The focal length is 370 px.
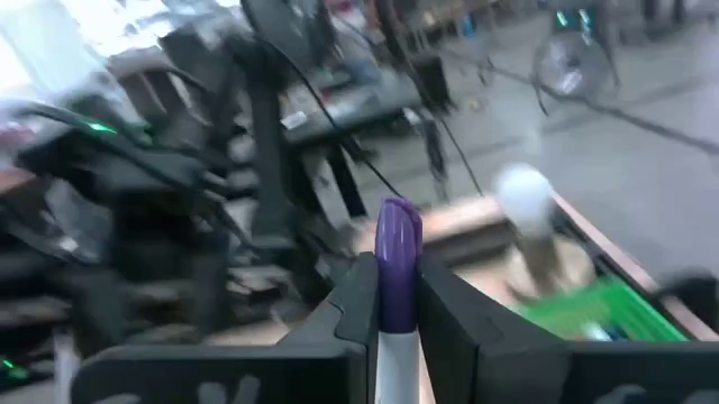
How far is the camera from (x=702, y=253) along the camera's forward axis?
55.27 inches

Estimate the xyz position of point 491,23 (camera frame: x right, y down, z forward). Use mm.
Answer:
(1644, -2272, 4532)

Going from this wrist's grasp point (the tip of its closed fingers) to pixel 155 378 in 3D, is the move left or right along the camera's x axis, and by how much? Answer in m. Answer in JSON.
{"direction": "left", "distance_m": 0.031}

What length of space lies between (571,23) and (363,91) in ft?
11.454

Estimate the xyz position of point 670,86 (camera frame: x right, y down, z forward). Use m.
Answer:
(2.278, -0.863, 2.651)

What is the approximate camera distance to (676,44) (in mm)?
3286

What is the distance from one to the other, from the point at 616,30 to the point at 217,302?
15.301ft

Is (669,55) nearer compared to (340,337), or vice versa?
(340,337)

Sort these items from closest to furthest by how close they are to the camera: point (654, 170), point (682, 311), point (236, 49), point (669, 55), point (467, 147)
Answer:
point (682, 311) < point (236, 49) < point (654, 170) < point (467, 147) < point (669, 55)

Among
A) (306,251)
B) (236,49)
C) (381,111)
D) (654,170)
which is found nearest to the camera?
(236,49)

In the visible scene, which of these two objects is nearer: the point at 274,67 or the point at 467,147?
the point at 274,67

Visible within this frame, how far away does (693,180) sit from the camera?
5.781 ft

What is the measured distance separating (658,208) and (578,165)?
58.8 centimetres

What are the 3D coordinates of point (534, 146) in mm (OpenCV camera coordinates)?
(1235, -411, 2577)

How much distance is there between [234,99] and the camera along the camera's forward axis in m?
0.428

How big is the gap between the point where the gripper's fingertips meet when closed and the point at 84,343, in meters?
0.218

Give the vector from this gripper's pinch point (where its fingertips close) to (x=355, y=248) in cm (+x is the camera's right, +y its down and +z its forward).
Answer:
(-1.8, 5.5, 49.6)

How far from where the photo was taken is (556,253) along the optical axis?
41.8cm

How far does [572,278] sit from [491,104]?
3.468 metres

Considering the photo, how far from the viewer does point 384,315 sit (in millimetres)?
95

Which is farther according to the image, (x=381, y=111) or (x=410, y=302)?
(x=381, y=111)

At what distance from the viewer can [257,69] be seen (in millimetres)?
449

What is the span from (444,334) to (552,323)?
34.0 centimetres

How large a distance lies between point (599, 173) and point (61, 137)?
95.09 inches

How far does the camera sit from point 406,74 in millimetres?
1105

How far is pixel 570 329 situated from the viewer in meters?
0.357

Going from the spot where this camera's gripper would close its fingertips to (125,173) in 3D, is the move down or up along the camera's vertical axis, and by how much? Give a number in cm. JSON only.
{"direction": "up", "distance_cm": 3.9}
